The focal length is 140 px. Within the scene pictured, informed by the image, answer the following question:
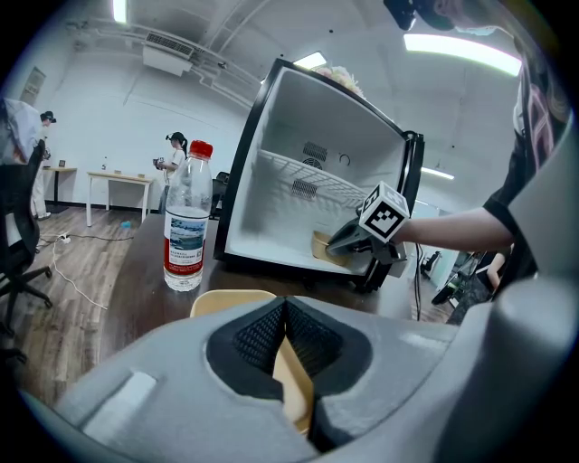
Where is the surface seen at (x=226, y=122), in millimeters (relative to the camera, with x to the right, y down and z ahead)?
(-1315, -2349, 2405)

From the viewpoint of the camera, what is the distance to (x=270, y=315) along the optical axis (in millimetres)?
83

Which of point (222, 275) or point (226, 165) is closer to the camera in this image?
point (222, 275)

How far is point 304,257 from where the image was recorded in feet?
1.15

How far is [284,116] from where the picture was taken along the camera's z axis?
349 mm

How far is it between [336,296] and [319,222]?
0.28 meters

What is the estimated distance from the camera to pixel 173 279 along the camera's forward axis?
0.549ft

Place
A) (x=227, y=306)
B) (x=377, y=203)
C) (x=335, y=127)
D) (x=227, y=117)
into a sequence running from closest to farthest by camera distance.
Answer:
(x=227, y=306), (x=377, y=203), (x=335, y=127), (x=227, y=117)

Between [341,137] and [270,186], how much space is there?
29.6 centimetres

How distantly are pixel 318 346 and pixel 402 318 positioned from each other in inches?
14.86

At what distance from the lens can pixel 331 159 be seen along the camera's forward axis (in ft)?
1.52

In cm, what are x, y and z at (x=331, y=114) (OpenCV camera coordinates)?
(12.2, -31.5, 29.9)

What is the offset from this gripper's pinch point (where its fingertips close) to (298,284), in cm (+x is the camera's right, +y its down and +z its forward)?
(1.9, 8.0, 20.6)

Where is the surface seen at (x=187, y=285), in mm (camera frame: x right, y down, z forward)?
(-157, 89, 181)

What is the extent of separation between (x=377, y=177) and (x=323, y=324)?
461mm

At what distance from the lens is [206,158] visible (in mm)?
165

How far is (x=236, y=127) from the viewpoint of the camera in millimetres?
2592

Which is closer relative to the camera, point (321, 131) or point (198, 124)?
point (321, 131)

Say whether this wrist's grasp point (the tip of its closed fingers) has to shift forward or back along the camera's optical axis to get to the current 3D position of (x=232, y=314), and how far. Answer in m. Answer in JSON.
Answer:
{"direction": "back", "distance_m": 0.039}

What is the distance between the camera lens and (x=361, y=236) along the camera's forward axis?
0.26m

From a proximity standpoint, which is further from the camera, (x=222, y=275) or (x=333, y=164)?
(x=333, y=164)

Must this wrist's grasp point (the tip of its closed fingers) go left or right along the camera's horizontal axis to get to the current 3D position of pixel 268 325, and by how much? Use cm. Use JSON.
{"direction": "left", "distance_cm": 2.0}

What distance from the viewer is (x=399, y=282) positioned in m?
0.50

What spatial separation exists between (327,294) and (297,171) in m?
0.32

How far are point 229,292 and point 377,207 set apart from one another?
0.858 feet

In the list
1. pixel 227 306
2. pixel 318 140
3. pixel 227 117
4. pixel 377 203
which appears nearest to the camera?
pixel 227 306

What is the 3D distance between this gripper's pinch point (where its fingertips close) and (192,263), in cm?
16.4
